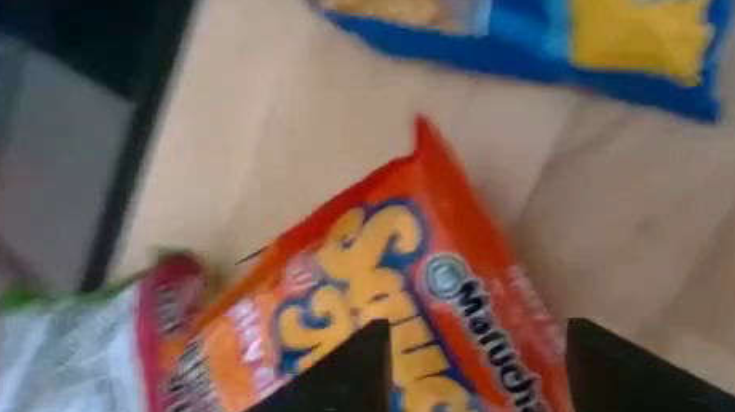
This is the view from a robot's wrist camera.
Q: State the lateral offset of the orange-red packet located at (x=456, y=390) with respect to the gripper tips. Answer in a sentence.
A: My estimate is 6 millimeters left.
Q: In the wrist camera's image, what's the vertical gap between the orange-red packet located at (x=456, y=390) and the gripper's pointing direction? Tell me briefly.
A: Target offset 13 millimeters down.
